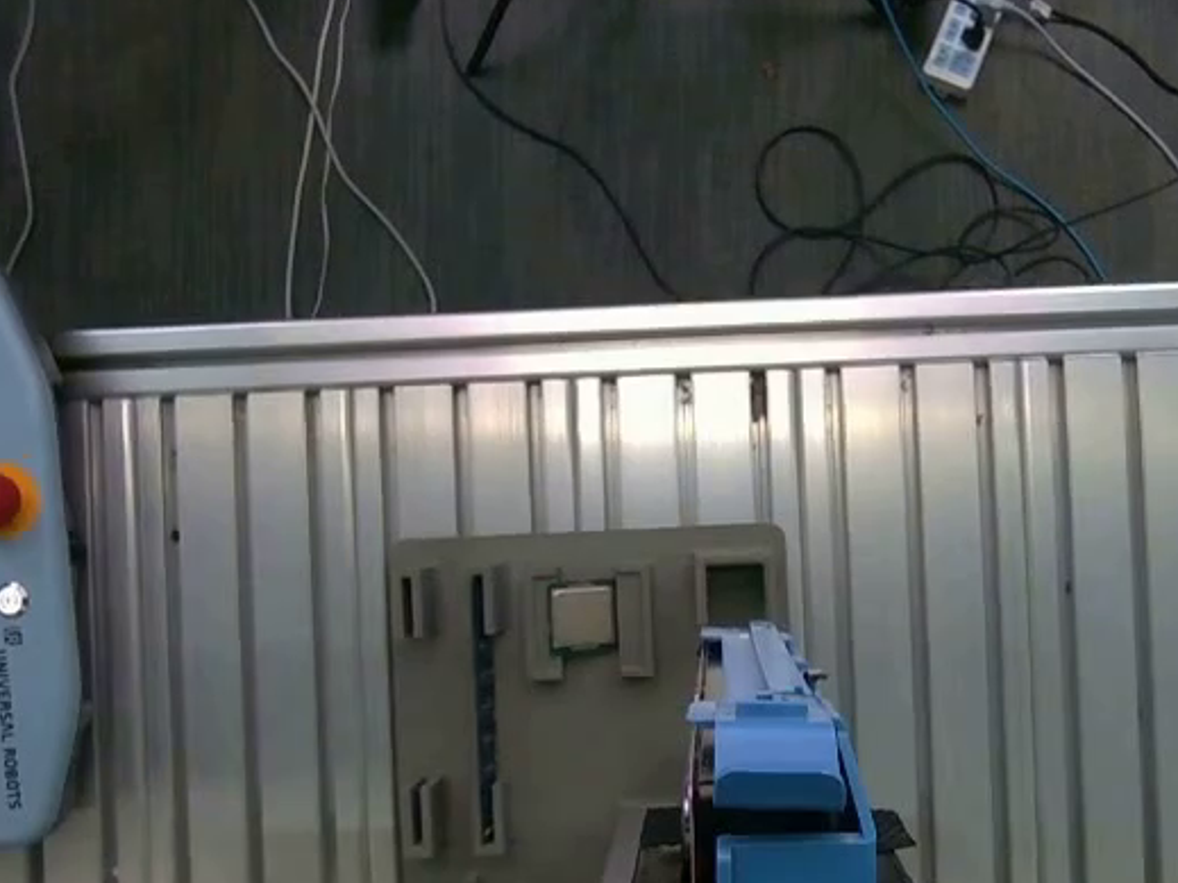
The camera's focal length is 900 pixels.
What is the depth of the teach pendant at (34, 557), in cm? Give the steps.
Real size ≈ 25.0 cm
Opposite edges: (34, 346), (34, 843)
Size in the image = 843 - 346 = 497 px
Distance from the camera = focal length × real size / size in the image = 900 × 25.0 / 497 = 45.3 cm
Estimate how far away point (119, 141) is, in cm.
134.2
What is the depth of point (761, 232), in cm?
132.3
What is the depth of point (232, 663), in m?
0.481
